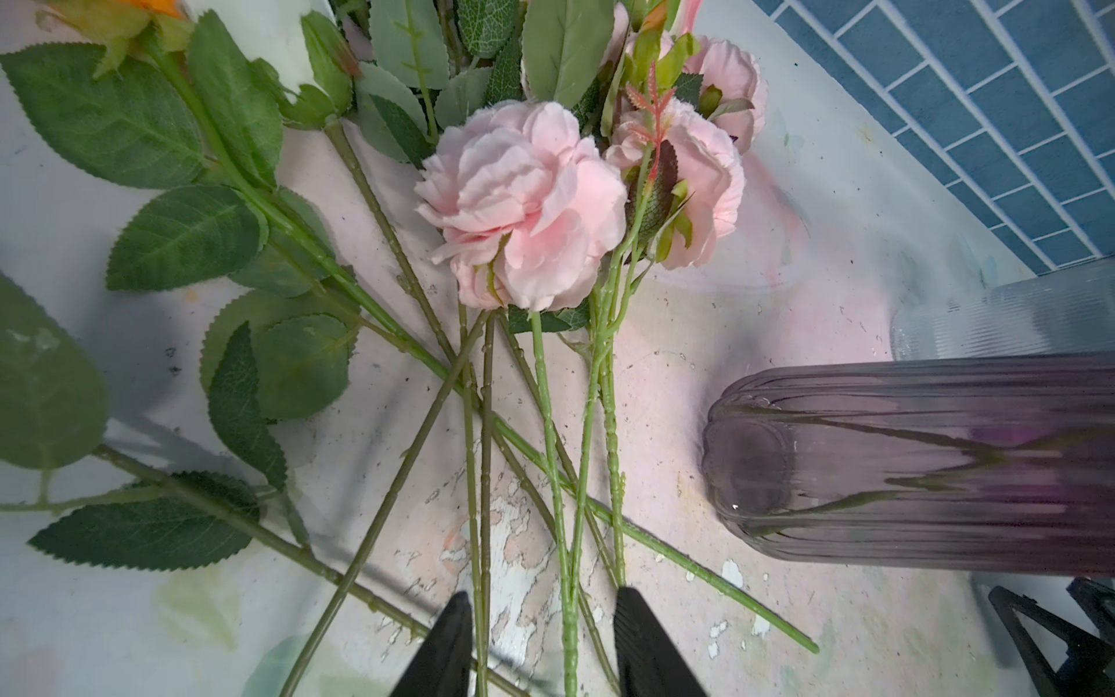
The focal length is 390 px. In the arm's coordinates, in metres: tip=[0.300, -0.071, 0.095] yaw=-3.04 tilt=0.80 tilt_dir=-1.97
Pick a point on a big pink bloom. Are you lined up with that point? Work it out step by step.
Big pink bloom: at (729, 66)
Going straight down, the gripper lands at: (457, 537)
Error right in the image ≈ 0.124 m
Error up in the image ≈ 0.230 m
Image right, in the arm's axes = (cos(yaw), sin(yaw)) = (cos(-3.04), sin(-3.04)) = (-0.995, -0.101)
Image up, in the arm's axes = (-sin(yaw), cos(yaw)) = (0.101, -0.995)
Move = error right × image right + error up × image up = 0.124 × (-0.995, -0.101) + 0.230 × (0.101, -0.995) = (-0.100, -0.241) m
New position = tip + move = (0.300, -0.071) + (-0.100, -0.241) = (0.200, -0.312) m
Distance to move = √((-0.100)² + (-0.241)²) = 0.261 m
Lined up (within 0.02 m)? 0.261 ≥ 0.02, so no
